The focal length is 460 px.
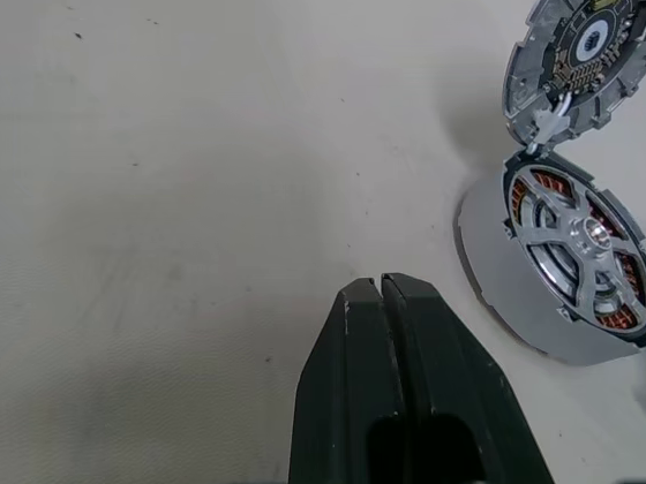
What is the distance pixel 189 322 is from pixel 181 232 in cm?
2.5

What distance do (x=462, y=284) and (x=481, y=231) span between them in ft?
0.07

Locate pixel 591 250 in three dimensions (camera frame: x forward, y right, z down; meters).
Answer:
(0.166, 0.099, 0.003)

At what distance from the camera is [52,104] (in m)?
0.12

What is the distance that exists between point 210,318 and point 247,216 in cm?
3.3

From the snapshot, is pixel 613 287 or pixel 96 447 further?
pixel 613 287

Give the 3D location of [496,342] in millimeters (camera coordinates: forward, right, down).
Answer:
(159, 61, 36)

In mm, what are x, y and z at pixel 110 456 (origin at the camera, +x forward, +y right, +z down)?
(93, -43, 44)

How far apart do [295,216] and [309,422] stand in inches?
3.34

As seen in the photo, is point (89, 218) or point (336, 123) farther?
point (336, 123)

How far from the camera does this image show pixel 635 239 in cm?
18.4

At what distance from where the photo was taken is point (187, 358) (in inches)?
4.25

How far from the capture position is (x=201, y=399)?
0.344ft

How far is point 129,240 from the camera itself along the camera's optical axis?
0.11 meters

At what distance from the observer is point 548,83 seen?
157mm

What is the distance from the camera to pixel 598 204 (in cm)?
18.4

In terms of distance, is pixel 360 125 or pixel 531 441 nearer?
pixel 531 441

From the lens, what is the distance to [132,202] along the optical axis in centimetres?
11.9

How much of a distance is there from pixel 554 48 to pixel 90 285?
0.514 feet

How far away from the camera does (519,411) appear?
6.3cm

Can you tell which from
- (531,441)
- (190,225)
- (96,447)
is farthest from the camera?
(190,225)

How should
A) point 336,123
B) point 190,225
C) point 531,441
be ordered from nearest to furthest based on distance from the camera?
point 531,441
point 190,225
point 336,123

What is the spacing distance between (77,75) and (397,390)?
0.12m
